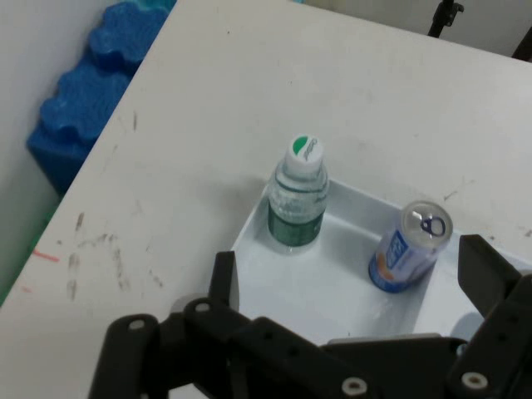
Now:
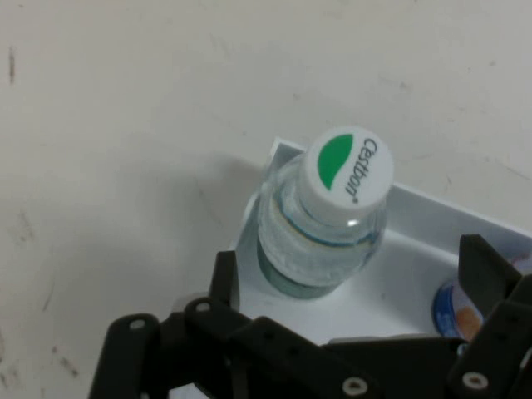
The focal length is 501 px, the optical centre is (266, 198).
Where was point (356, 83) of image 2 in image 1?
[333, 142]
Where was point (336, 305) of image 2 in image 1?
[312, 261]
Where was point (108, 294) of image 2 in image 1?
[181, 246]
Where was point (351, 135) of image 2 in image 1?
[307, 137]
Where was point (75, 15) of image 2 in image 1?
[172, 96]
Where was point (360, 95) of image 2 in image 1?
[335, 148]
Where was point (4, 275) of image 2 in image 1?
[123, 231]
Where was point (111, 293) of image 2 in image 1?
[183, 245]
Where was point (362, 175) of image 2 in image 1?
[310, 151]
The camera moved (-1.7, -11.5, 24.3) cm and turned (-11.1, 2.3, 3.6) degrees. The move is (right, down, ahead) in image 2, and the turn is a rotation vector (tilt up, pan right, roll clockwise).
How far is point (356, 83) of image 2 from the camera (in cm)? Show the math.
In image 1: (333, 142)
Lens distortion: small
Corrected for the turn = (333, 142) rotated by (11.1, -2.3, -3.6) degrees = (308, 37)
Parallax in x = 308 - 356 = -48 px
Pixels from centre = 308 - 266 = 42 px
Depth = (focal length × move right - pixels from centre × move ahead) / parallax = (501 × (-1.7) - 42 × 24.3) / (-48) = (-851.7 - 1020.6) / (-48) = -1872.3 / (-48) = 39.0 cm
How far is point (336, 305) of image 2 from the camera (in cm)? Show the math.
In image 1: (312, 261)
Lens distortion: small
Corrected for the turn = (312, 261) rotated by (11.1, -2.3, -3.6) degrees = (292, 161)
Parallax in y = 161 - 305 = -144 px
Pixels from centre = 161 - 198 = -37 px
Depth = (focal length × move down - pixels from centre × move ahead) / parallax = (501 × (-11.5) - (-37) × 24.3) / (-144) = (-5761.5 - (-899.1)) / (-144) = -4862.4 / (-144) = 33.8 cm
